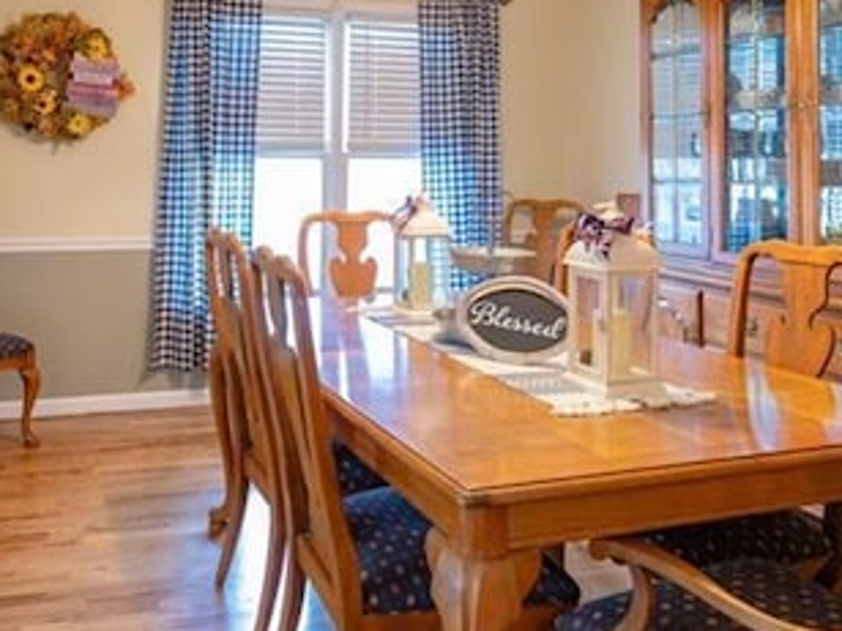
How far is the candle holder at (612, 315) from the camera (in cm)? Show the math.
Edge pixels: (612, 212), (611, 394)
Actual size ~ 35.6 cm
Apparent size = sqrt((612 - 611)**2 + (394 - 212)**2) = 182 px
Focal length ~ 980 px
Distance = focal length * actual size / apparent size = 980 * 35.6 / 182 = 191.7 cm
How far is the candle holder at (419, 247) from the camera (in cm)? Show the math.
Edge pixels: (423, 195), (423, 312)
Actual size ~ 34.9 cm
Apparent size = 312 - 195 = 117 px
Distance = focal length * actual size / apparent size = 980 * 34.9 / 117 = 292.3 cm
